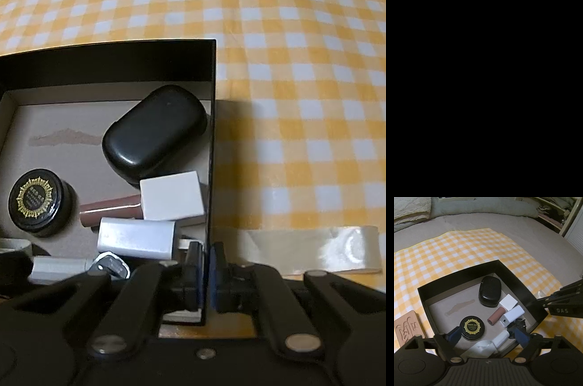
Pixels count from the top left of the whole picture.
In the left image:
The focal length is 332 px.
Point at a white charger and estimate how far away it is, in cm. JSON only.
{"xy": [137, 238], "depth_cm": 18.6}
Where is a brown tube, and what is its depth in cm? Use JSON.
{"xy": [108, 205], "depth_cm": 21.6}
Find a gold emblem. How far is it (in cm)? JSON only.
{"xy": [37, 201], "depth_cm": 21.5}
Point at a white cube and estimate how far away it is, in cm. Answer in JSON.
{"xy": [171, 195], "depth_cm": 21.2}
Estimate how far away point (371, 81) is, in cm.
27.6
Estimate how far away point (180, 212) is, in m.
0.21
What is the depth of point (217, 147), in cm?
25.1
